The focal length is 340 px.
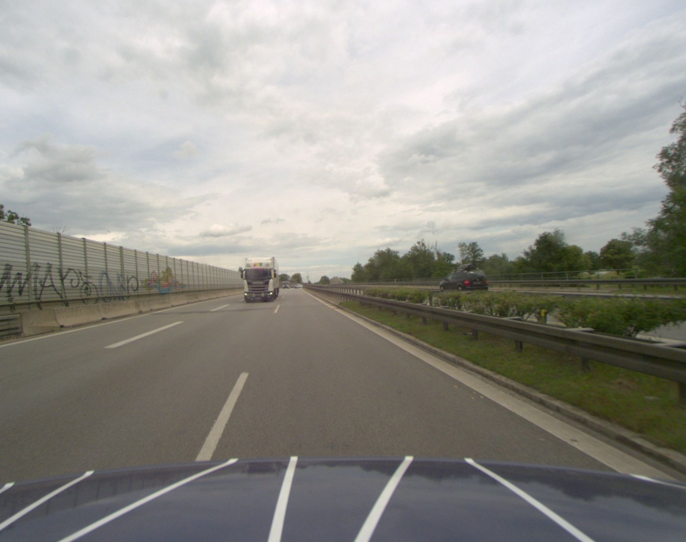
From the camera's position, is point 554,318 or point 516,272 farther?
point 516,272

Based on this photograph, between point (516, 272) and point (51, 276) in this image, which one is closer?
point (51, 276)

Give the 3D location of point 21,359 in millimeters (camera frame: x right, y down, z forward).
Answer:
(-8049, 2188, 7305)

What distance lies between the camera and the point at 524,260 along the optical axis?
163 ft

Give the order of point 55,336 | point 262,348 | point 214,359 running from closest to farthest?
point 214,359
point 262,348
point 55,336

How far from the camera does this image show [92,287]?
1646cm

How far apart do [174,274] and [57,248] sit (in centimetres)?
1558

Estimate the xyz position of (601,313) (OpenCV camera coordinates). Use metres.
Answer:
(3.72, 0.65, 5.61)

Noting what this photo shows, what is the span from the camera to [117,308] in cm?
1641

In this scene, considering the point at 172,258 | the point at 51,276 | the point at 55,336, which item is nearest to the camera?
the point at 55,336

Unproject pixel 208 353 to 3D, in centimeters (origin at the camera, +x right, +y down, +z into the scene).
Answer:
(-334, 202, 787)

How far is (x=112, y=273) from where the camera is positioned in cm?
1864

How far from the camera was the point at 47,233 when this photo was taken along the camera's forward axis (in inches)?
526

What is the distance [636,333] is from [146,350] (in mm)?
9678

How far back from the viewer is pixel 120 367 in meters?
6.56

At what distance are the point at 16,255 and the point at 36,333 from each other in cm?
350

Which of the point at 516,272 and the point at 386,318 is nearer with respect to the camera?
the point at 386,318

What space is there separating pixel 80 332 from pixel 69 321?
1.15 meters

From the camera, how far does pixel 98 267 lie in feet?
56.1

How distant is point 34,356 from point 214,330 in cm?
529

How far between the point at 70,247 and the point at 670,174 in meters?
50.5

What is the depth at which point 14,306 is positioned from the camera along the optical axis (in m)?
11.1

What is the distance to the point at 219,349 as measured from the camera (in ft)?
27.7
